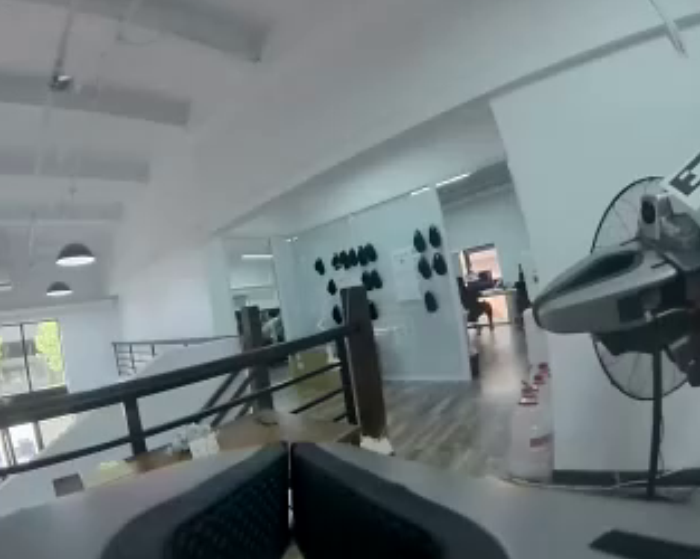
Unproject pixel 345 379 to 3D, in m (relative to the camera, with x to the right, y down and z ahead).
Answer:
(-0.019, 0.677, 2.265)

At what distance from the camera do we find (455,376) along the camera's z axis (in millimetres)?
4010

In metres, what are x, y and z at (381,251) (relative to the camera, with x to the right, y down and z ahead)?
(0.419, -0.370, 4.521)

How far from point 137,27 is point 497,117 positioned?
8.751 ft

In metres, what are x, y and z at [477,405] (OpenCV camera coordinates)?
(1.223, 1.175, 3.081)

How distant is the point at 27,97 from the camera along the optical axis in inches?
84.22

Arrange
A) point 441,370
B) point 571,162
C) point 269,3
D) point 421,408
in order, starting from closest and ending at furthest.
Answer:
1. point 571,162
2. point 269,3
3. point 421,408
4. point 441,370

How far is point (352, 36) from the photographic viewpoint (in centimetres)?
219.0

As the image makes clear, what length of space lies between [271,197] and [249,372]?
1758 millimetres

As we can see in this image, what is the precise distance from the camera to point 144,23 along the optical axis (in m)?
1.899

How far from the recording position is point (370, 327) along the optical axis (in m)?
2.510

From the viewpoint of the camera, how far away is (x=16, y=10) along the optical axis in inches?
53.98

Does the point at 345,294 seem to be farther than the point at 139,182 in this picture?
No

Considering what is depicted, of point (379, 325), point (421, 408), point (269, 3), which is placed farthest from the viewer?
point (379, 325)

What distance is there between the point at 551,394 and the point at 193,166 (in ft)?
13.315

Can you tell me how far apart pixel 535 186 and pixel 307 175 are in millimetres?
1629

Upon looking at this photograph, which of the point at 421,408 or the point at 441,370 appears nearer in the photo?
the point at 421,408

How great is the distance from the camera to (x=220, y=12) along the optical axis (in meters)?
2.264

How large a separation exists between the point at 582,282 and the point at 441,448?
99.87 inches

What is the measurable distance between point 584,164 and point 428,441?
214.2cm

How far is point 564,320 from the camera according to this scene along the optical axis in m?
0.226

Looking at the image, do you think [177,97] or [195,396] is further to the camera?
[177,97]

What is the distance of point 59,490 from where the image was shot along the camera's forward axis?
744 millimetres
